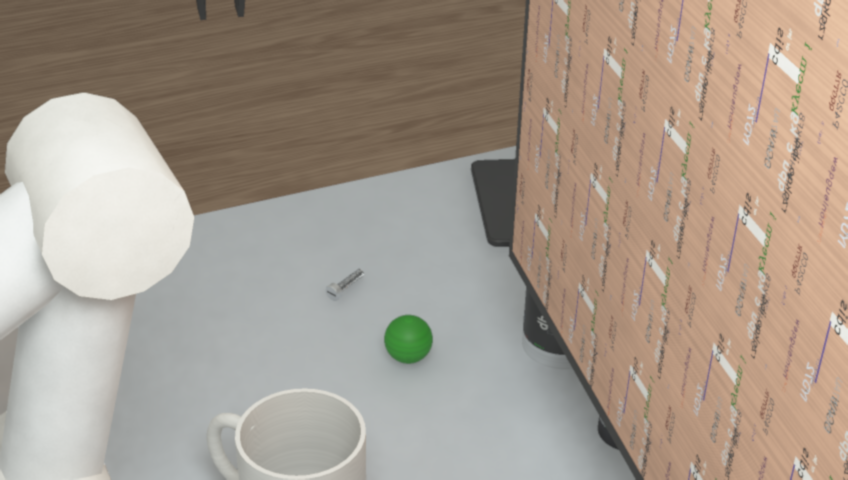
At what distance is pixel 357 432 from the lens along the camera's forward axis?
868mm

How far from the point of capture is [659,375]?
72.6cm

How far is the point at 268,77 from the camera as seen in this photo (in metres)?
3.17

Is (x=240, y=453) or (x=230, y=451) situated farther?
(x=230, y=451)

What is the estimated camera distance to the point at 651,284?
718mm

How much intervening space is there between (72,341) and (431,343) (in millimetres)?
428

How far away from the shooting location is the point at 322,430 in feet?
2.94

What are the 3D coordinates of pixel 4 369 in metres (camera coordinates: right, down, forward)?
(-0.283, 0.087, 0.871)

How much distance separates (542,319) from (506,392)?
0.07 m

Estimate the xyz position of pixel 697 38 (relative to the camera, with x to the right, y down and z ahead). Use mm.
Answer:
(132, -97, 622)

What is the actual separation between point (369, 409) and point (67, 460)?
34.7 centimetres

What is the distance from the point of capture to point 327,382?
1.03m

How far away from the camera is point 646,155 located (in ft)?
2.30

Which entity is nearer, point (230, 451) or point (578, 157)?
point (578, 157)

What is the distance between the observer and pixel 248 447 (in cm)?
87.3

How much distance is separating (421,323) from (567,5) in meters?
0.34

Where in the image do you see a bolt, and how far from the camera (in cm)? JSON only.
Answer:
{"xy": [342, 285], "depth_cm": 111.9}
